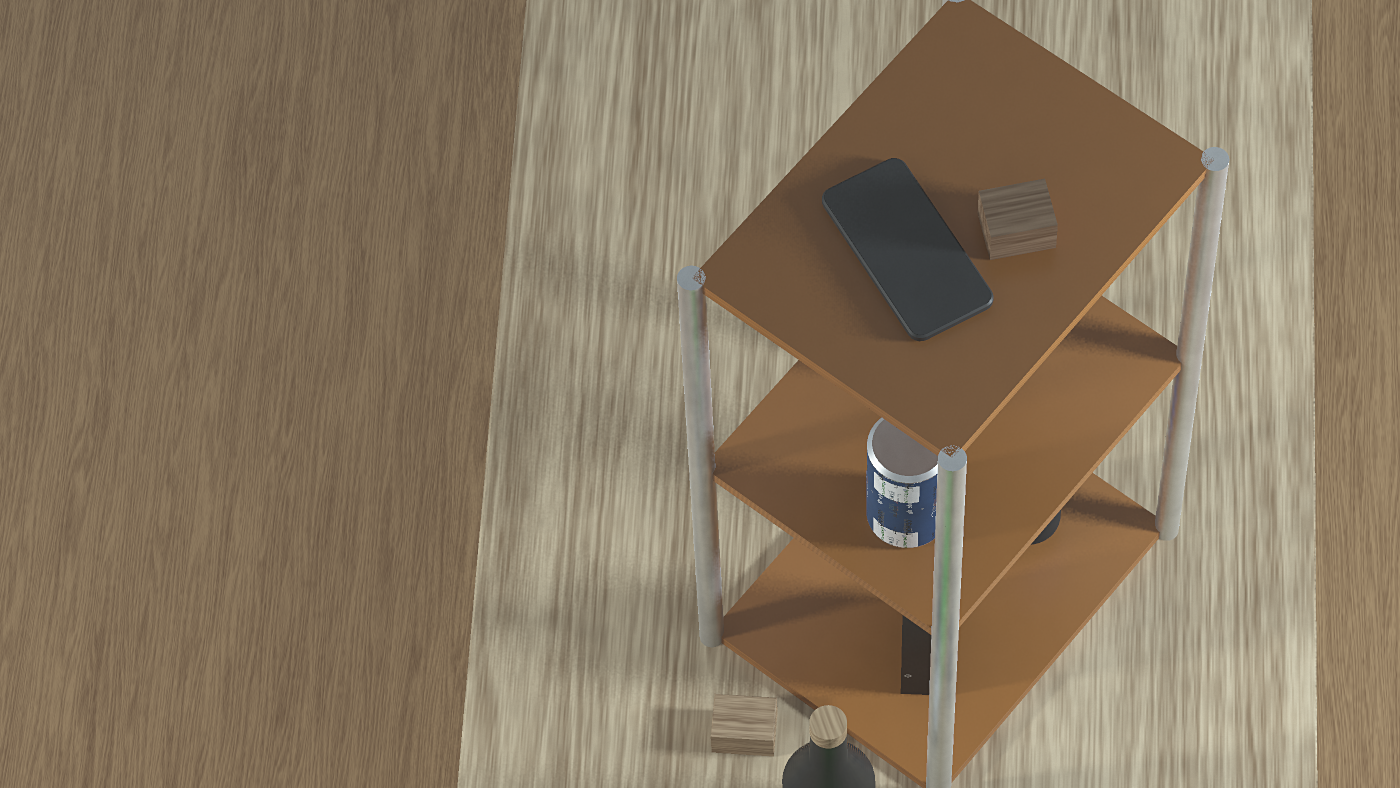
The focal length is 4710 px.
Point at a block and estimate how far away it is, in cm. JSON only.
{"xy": [1017, 219], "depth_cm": 354.2}
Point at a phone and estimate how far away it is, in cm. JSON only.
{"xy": [907, 249], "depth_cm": 356.2}
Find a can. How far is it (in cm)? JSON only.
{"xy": [900, 487], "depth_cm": 369.8}
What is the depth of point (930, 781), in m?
3.985
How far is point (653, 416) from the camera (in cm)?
422.1
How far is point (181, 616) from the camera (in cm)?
501.0
